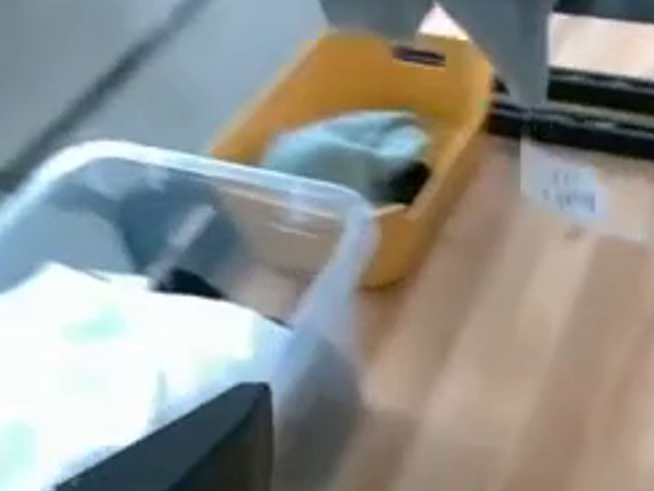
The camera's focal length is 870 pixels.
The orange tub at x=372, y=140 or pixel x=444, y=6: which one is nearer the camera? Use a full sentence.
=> Of the two, the orange tub at x=372, y=140 and pixel x=444, y=6, the one nearest the camera is pixel x=444, y=6.
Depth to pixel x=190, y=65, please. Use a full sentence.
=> From the viewpoint of this photo, pixel x=190, y=65 is 2499 millimeters away.
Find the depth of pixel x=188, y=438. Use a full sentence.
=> Seen from the camera, pixel x=188, y=438 lies at a depth of 89 millimeters.
